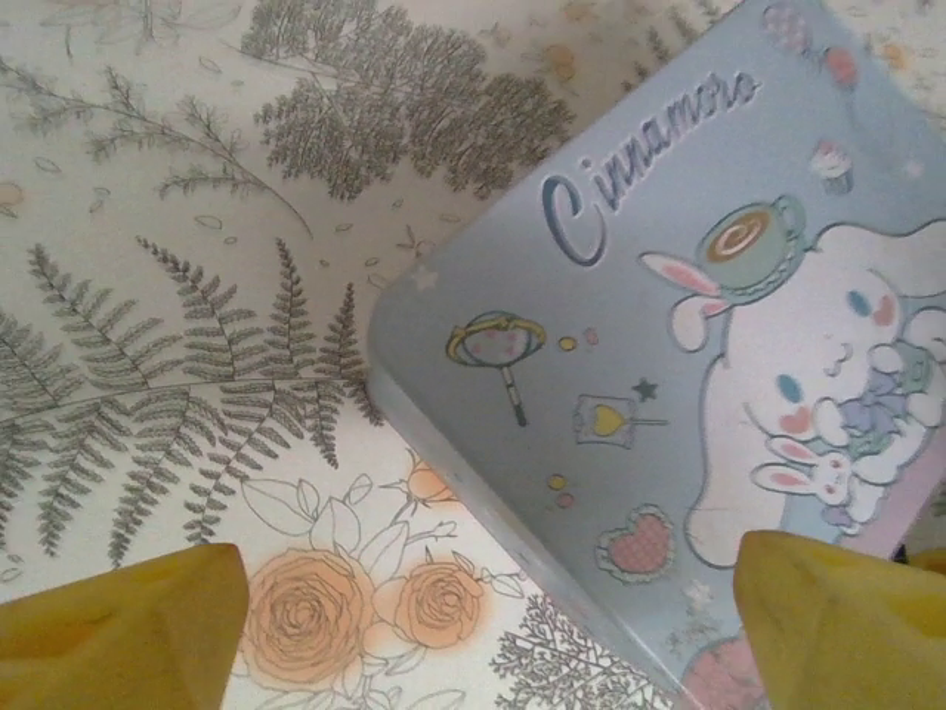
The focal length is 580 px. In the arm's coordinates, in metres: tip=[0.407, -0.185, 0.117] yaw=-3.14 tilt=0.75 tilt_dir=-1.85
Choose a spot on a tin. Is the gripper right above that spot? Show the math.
Tin: pixel (665, 370)
Going straight down, the gripper lands at: (410, 539)
Error right in the image ~ 0.049 m
Error up in the image ~ 0.040 m
Image right, in the arm's axes = (cos(yaw), sin(yaw)) = (cos(-3.14), sin(-3.14)) = (-1.000, -0.002)
Image up, in the arm's axes = (-sin(yaw), cos(yaw)) = (0.002, -1.000)
Move = error right * image right + error up * image up = 0.049 * (-1.000, -0.002) + 0.040 * (0.002, -1.000) = (-0.049, -0.040) m
Goal = tip + move = (0.407, -0.185) + (-0.049, -0.040) = (0.358, -0.225) m
Length of the move = sqrt((-0.049)**2 + (-0.040)**2) = 0.063 m
Lined up (within 0.02 m)? 0.063 >= 0.02, so no
